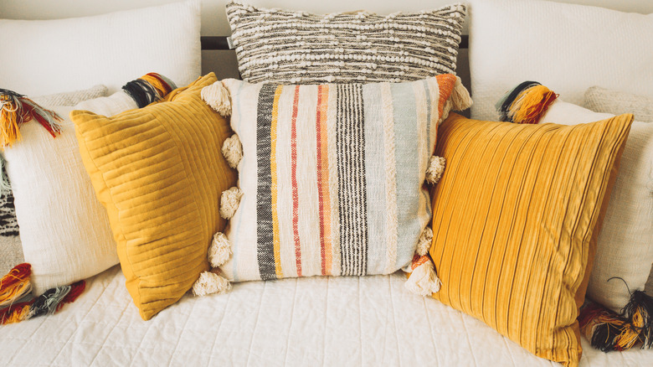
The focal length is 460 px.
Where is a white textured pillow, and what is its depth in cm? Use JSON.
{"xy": [620, 212], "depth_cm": 90.6}
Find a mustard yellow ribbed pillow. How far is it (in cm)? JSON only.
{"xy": [159, 188], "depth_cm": 94.1}
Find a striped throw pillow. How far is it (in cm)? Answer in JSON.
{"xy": [332, 175], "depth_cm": 102.5}
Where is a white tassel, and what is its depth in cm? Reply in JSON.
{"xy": [210, 284], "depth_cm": 103.0}
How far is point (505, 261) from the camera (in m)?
0.898
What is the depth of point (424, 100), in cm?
105.0
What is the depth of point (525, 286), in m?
0.873
